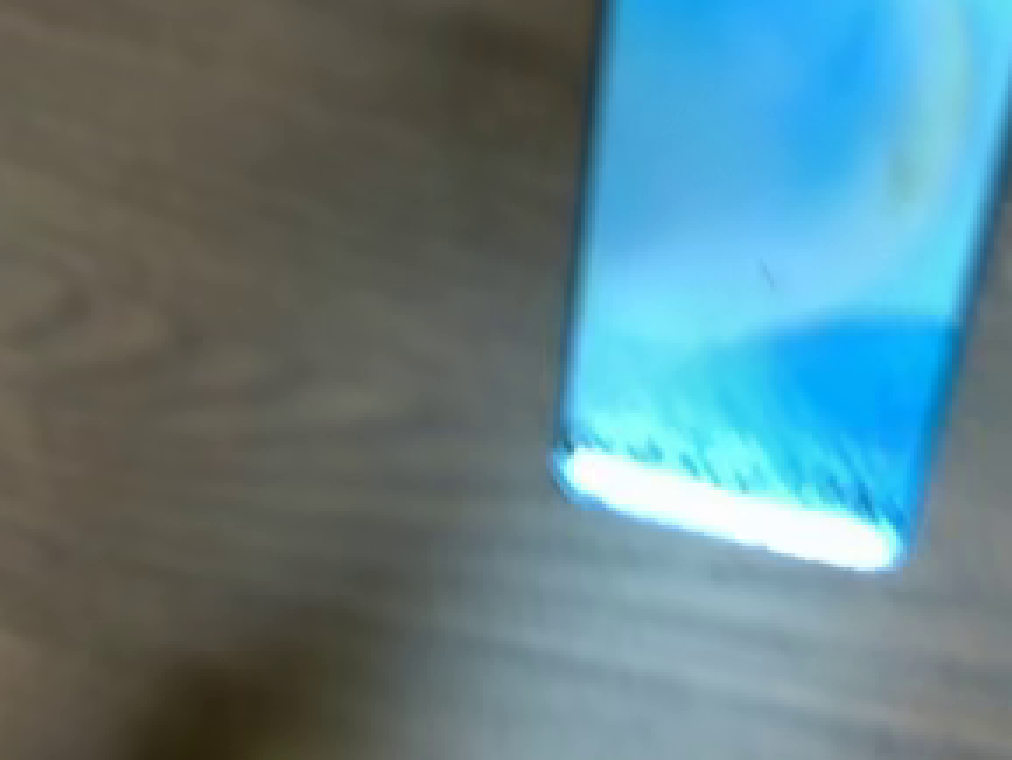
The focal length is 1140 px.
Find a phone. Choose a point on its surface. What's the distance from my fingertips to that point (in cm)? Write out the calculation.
Where the fingertips would meet: pixel (419, 677), depth: about 9.5 cm
Phone: pixel (828, 134), depth: about 21.2 cm
Forward = object depth - fingertip depth = 21.2 - 9.5 = 11.7 cm
Right of the fingertips: about 7.5 cm
Down from the fingertips: about -6.0 cm
Total distance = sqrt(forward^2 + right^2 + down^2) = sqrt(11.7^2 + 7.5^2 + (-6.0)^2) = 15.1 cm
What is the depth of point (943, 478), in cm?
23.5
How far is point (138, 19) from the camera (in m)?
0.259
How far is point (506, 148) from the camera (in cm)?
24.1
